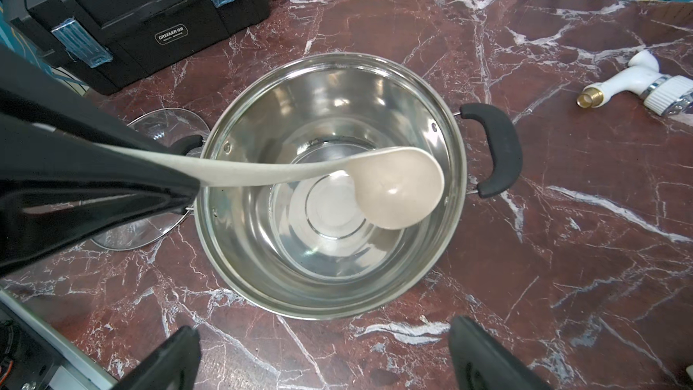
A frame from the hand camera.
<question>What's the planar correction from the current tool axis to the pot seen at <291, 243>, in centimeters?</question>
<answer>4.3 centimeters to the left / 13.6 centimeters down</answer>
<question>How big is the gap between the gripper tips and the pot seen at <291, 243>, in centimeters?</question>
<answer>25.6 centimeters</answer>
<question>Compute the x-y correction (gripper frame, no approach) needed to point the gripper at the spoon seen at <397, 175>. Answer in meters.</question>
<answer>0.070 meters to the right / 0.020 meters down</answer>
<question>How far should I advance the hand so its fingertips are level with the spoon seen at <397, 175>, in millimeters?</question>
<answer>164 millimeters</answer>
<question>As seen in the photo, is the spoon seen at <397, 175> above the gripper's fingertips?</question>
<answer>yes</answer>
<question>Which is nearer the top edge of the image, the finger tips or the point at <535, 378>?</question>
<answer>the finger tips</answer>
